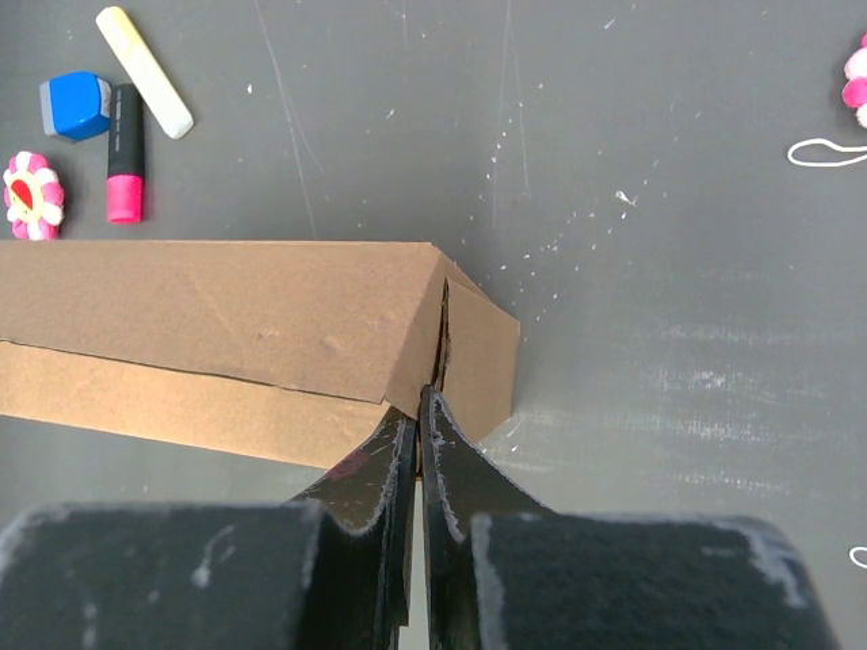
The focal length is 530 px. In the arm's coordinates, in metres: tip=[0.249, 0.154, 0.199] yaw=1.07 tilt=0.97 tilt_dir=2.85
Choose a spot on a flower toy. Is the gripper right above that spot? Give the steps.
Flower toy: at (31, 192)
Spot straight below the gripper: (488, 386)
Error right in the image ~ -0.366 m
Error up in the image ~ 0.140 m
Image right, in the arm's axes = (cos(yaw), sin(yaw)) = (cos(1.07), sin(1.07)) = (0.480, 0.877)
Image up, in the arm's axes = (-sin(yaw), cos(yaw)) = (-0.877, 0.480)
Move = error right * image right + error up * image up = -0.366 * (0.480, 0.877) + 0.140 * (-0.877, 0.480) = (-0.298, -0.254) m
Target = tip + move = (0.249, 0.154) + (-0.298, -0.254) = (-0.049, -0.100) m
Length of the move = sqrt((-0.298)**2 + (-0.254)**2) = 0.392 m
Lined up (within 0.02 m)? 0.392 >= 0.02, so no
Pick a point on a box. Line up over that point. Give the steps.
Box: at (272, 351)
Spot straight below the gripper: (488, 386)
Error right in the image ~ -0.039 m
Error up in the image ~ 0.014 m
Image right, in the arm's axes = (cos(yaw), sin(yaw)) = (cos(1.07), sin(1.07)) = (0.480, 0.877)
Image up, in the arm's axes = (-sin(yaw), cos(yaw)) = (-0.877, 0.480)
Move = error right * image right + error up * image up = -0.039 * (0.480, 0.877) + 0.014 * (-0.877, 0.480) = (-0.031, -0.027) m
Target = tip + move = (0.249, 0.154) + (-0.031, -0.027) = (0.218, 0.127) m
Length of the move = sqrt((-0.031)**2 + (-0.027)**2) = 0.041 m
Lined up to begin with (within 0.02 m)? 0.041 >= 0.02, so no
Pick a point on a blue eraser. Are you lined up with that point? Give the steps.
Blue eraser: at (76, 98)
Spot straight below the gripper: (488, 386)
Error right in the image ~ -0.325 m
Error up in the image ~ 0.211 m
Image right, in the arm's axes = (cos(yaw), sin(yaw)) = (cos(1.07), sin(1.07)) = (0.480, 0.877)
Image up, in the arm's axes = (-sin(yaw), cos(yaw)) = (-0.877, 0.480)
Move = error right * image right + error up * image up = -0.325 * (0.480, 0.877) + 0.211 * (-0.877, 0.480) = (-0.341, -0.184) m
Target = tip + move = (0.249, 0.154) + (-0.341, -0.184) = (-0.092, -0.030) m
Length of the move = sqrt((-0.341)**2 + (-0.184)**2) = 0.387 m
Lined up (within 0.02 m)? 0.387 >= 0.02, so no
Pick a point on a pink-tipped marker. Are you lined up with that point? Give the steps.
Pink-tipped marker: at (125, 188)
Spot straight below the gripper: (488, 386)
Error right in the image ~ -0.282 m
Error up in the image ~ 0.139 m
Image right, in the arm's axes = (cos(yaw), sin(yaw)) = (cos(1.07), sin(1.07)) = (0.480, 0.877)
Image up, in the arm's axes = (-sin(yaw), cos(yaw)) = (-0.877, 0.480)
Move = error right * image right + error up * image up = -0.282 * (0.480, 0.877) + 0.139 * (-0.877, 0.480) = (-0.257, -0.181) m
Target = tip + move = (0.249, 0.154) + (-0.257, -0.181) = (-0.008, -0.027) m
Length of the move = sqrt((-0.257)**2 + (-0.181)**2) = 0.314 m
Lined up (within 0.02 m)? 0.314 >= 0.02, so no
